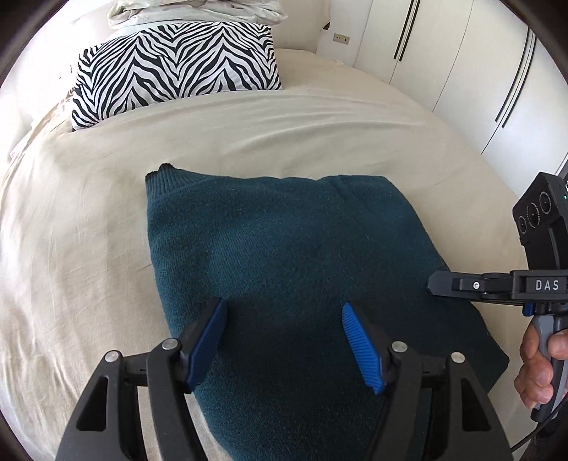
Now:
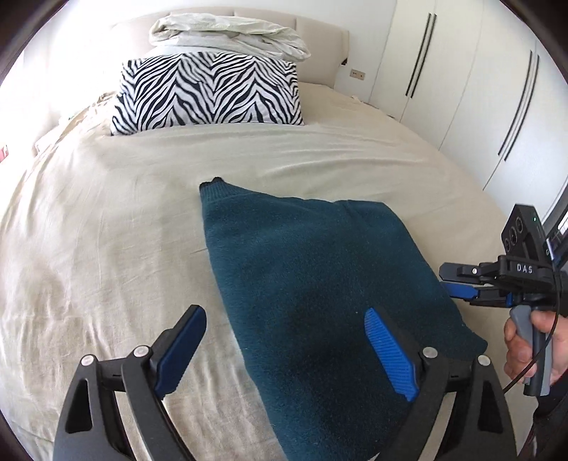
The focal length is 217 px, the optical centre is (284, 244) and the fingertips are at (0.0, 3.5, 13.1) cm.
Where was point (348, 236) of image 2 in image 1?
[341, 232]
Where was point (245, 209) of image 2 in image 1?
[196, 205]
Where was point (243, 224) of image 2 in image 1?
[195, 228]
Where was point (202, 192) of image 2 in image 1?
[148, 187]
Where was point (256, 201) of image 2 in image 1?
[212, 190]
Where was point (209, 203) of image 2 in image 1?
[153, 202]
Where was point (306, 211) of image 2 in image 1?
[281, 197]
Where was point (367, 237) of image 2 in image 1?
[366, 230]
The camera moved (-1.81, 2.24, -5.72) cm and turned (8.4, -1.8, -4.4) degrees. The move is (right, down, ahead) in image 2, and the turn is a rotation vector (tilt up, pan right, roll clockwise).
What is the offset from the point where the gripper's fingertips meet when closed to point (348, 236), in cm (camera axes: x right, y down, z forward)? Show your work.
Same point in image 1: (341, 232)
Lens distortion: small
With the camera's turn undone = (341, 232) rotated by (-8.4, 1.8, 4.4) degrees = (348, 269)
Disparity in y = 269 - 236 = 33 px
Pixels from centre = 269 - 244 = 25 px
Depth = (focal length * move down - pixels from centre * move ahead) / disparity = (217 * 2.24 - 25 * (-5.72)) / 33 = (486.08 - (-143)) / 33 = 629.08 / 33 = 19.1 cm
Right of the camera: about 5.8 cm
Down from the camera: about -0.7 cm
Offset = (right, down, depth) - fingertips = (5.8, -0.7, 19.1) - (0.0, 3.5, 13.1) = (5.8, -4.2, 6.0) cm
Between the fingers? no
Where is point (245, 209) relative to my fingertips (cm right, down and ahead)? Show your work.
Same point in image 1: (196, 205)
Lens distortion: small
With the camera's turn undone = (196, 205) rotated by (-8.4, 1.8, 4.4) degrees = (207, 231)
Disparity in x = 207 - 245 = -38 px
Pixels from centre = 207 - 284 = -77 px
Depth = (focal length * move right - pixels from centre * move ahead) / disparity = (217 * (-1.81) - (-77) * (-5.72)) / (-38) = (-392.77 - 440.44) / (-38) = -833.21 / (-38) = 21.9 cm
Right of the camera: about -4.1 cm
Down from the camera: about -3.6 cm
Offset = (right, down, depth) - fingertips = (-4.1, -3.6, 21.9) - (0.0, 3.5, 13.1) = (-4.1, -7.1, 8.8) cm
Between the fingers? no
